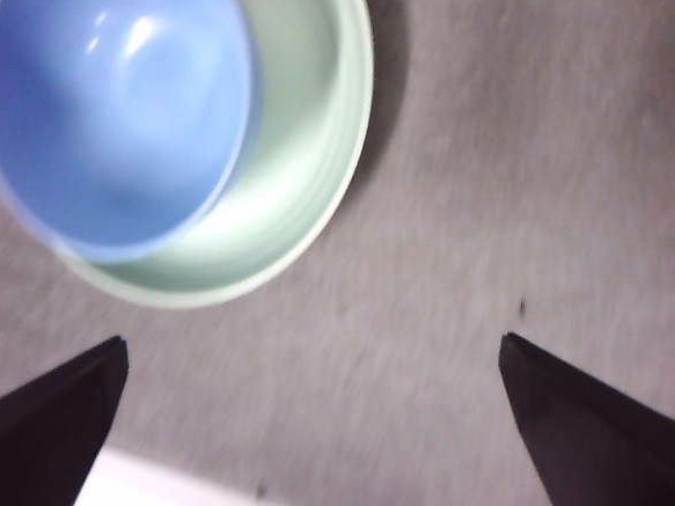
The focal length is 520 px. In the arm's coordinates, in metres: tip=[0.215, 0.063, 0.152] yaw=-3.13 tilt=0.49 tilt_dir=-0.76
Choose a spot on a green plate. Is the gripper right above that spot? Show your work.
Green plate: at (305, 100)
Spot straight below the gripper: (412, 281)
Error right in the image ≈ -0.053 m
Error up in the image ≈ 0.087 m
Image right, in the arm's axes = (cos(yaw), sin(yaw)) = (cos(-3.13), sin(-3.13)) = (-1.000, -0.012)
Image up, in the arm's axes = (-sin(yaw), cos(yaw)) = (0.012, -1.000)
Move = error right · image right + error up · image up = -0.053 · (-1.000, -0.012) + 0.087 · (0.012, -1.000) = (0.054, -0.086) m
New position = tip + move = (0.215, 0.063) + (0.054, -0.086) = (0.269, -0.023) m
Length of the move = √(0.054² + (-0.086)²) = 0.102 m
Lined up (within 0.02 m)? 0.102 ≥ 0.02, so no
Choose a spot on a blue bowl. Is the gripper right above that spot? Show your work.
Blue bowl: at (114, 100)
Spot straight below the gripper: (412, 281)
Error right in the image ≈ -0.159 m
Error up in the image ≈ 0.091 m
Image right, in the arm's axes = (cos(yaw), sin(yaw)) = (cos(-3.13), sin(-3.13)) = (-1.000, -0.012)
Image up, in the arm's axes = (-sin(yaw), cos(yaw)) = (0.012, -1.000)
Move = error right · image right + error up · image up = -0.159 · (-1.000, -0.012) + 0.091 · (0.012, -1.000) = (0.160, -0.089) m
New position = tip + move = (0.215, 0.063) + (0.160, -0.089) = (0.375, -0.026) m
Length of the move = √(0.160² + (-0.089)²) = 0.183 m
Lined up (within 0.02 m)? 0.183 ≥ 0.02, so no
